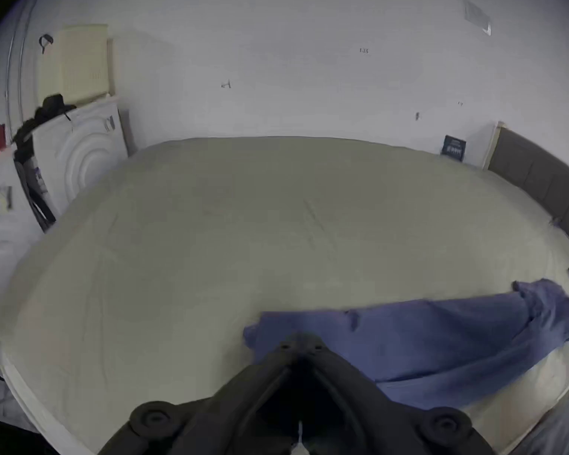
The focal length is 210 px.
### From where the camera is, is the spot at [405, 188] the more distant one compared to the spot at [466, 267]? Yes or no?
Yes

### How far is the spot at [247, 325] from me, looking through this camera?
0.222 m

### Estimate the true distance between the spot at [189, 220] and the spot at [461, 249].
0.535 m

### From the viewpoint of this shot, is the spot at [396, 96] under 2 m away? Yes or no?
Yes

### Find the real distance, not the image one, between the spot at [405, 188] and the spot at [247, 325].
0.522 m

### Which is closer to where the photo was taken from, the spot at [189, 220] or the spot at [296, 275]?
The spot at [296, 275]

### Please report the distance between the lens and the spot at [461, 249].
0.315 m

